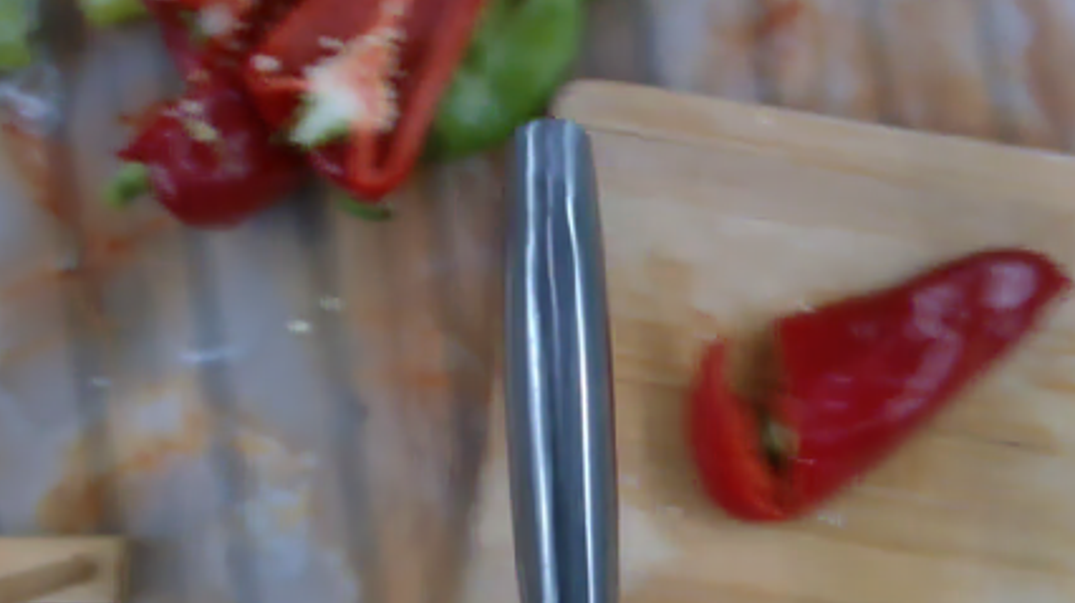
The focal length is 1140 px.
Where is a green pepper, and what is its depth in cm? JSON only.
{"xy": [516, 36], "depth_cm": 37.2}
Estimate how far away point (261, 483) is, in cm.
38.2
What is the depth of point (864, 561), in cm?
37.2
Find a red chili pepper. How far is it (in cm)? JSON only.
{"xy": [881, 354], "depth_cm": 36.0}
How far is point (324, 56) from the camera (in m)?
0.34
